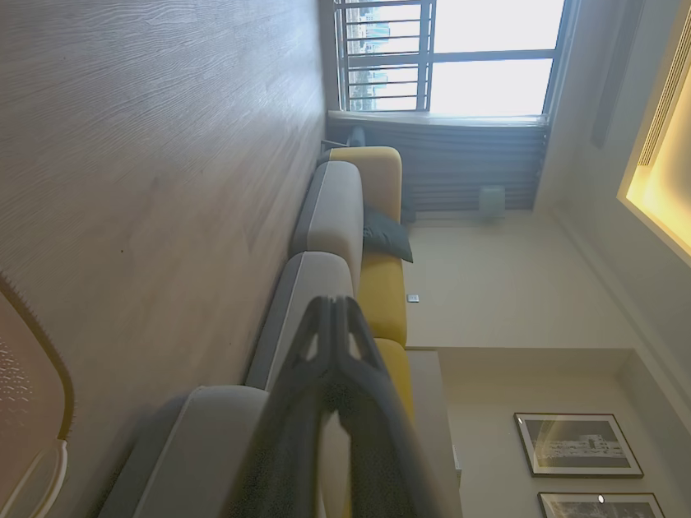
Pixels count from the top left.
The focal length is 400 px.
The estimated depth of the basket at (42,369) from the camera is 42.0 cm.
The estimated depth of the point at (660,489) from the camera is 225.8 cm.
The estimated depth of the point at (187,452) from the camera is 68.9 cm.
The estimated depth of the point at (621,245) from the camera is 340.5 cm.
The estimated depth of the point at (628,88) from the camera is 344.2 cm.
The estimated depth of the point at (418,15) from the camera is 357.3 cm.
